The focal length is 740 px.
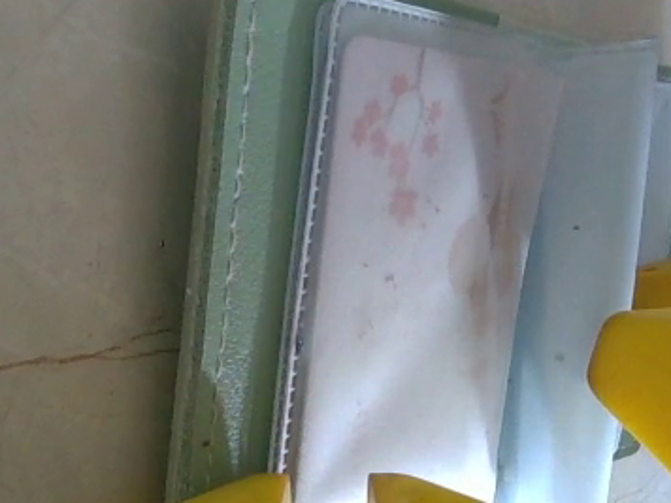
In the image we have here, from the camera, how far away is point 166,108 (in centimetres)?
8.1

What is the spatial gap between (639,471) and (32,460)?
215 millimetres

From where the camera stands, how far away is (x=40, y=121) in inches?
2.77

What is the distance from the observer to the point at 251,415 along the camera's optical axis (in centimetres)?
8.8

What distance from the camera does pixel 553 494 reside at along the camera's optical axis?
0.464 feet

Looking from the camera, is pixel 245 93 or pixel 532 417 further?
pixel 532 417

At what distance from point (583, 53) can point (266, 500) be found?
0.092m

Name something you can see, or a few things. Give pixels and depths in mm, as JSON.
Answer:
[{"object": "soft sage-green folding card holder", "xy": [225, 251], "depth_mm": 79}]

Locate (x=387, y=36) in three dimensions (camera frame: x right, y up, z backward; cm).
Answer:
(0.6, 2.6, -9.0)

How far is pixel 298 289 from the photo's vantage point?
0.288 ft

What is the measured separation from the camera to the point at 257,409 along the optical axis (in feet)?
0.289

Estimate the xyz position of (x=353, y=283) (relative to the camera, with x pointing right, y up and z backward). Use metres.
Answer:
(0.002, -0.004, -0.095)

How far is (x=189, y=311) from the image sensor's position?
82mm

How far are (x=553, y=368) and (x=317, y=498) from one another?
0.058 meters

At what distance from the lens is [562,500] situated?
14.0cm

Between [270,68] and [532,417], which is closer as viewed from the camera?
[270,68]

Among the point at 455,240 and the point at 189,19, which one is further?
the point at 455,240

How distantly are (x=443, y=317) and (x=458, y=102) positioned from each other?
1.28 inches
